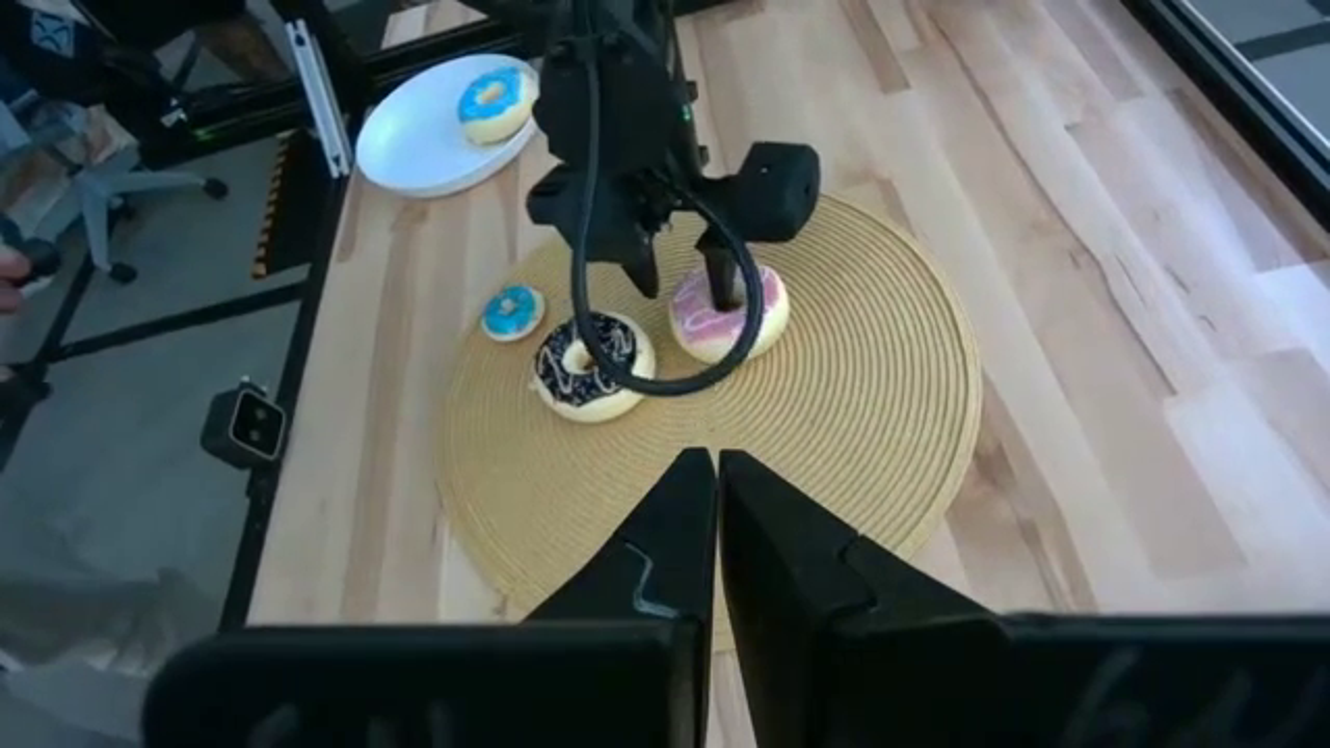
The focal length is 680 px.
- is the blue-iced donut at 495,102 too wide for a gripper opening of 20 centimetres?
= nope
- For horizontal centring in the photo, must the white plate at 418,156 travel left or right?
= right
